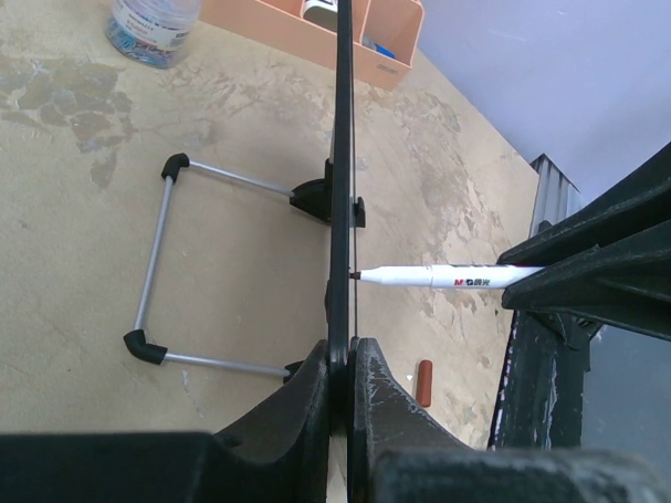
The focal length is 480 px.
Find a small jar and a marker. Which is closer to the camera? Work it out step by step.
Small jar: pixel (153, 22), depth ≈ 35.7 cm
Marker: pixel (442, 276), depth ≈ 19.5 cm
Compare the depths: 19.5 < 35.7
Answer: marker
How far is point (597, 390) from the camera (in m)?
0.561
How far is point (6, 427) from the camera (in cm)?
22.5
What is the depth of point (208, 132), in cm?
39.2
